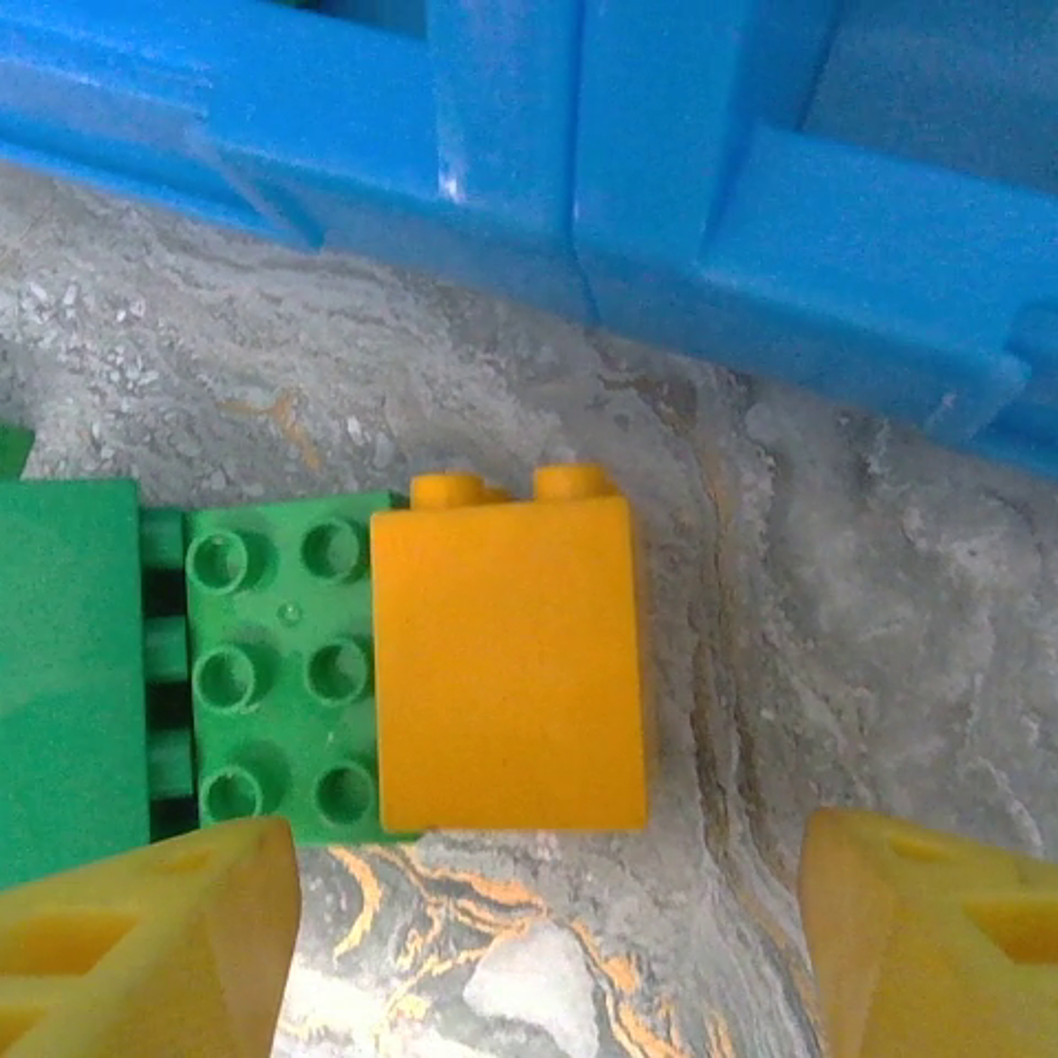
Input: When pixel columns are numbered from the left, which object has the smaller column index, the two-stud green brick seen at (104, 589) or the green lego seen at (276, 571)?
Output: The two-stud green brick
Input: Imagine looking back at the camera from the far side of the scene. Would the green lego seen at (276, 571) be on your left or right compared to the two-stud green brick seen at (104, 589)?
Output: Left
